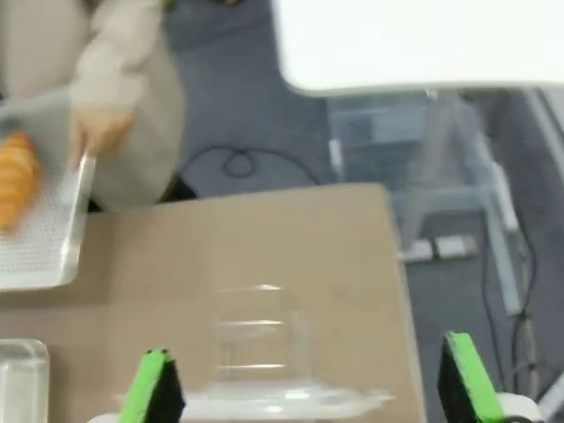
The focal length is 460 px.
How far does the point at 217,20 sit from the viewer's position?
7.676ft

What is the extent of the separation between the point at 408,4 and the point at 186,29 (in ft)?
5.90

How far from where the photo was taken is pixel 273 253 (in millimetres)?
565

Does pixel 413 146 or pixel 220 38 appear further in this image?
pixel 220 38

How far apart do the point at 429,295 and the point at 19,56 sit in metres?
1.42

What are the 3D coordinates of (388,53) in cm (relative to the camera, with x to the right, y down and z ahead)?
(17.0, -26.2, 71.9)

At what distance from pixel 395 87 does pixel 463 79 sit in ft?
0.37

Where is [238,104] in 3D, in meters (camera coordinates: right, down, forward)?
(-0.193, -0.461, 1.959)

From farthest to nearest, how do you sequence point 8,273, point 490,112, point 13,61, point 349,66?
point 490,112
point 349,66
point 13,61
point 8,273

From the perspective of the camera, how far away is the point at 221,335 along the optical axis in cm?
51.2

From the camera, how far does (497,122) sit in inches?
75.25

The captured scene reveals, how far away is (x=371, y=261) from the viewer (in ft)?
1.80

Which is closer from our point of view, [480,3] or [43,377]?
[43,377]

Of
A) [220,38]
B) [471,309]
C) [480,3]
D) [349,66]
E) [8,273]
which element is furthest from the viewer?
[220,38]

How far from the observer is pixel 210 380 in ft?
1.59

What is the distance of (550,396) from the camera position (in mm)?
1288

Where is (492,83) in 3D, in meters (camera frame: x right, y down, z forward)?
(0.335, -0.215, 0.677)

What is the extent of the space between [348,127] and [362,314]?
1400 mm

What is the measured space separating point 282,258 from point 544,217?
1.50m

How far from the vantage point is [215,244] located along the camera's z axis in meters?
0.58

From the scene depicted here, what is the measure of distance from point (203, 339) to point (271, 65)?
5.857 feet

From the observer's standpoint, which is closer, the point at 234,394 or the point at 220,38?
the point at 234,394

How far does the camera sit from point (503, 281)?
152.1 centimetres
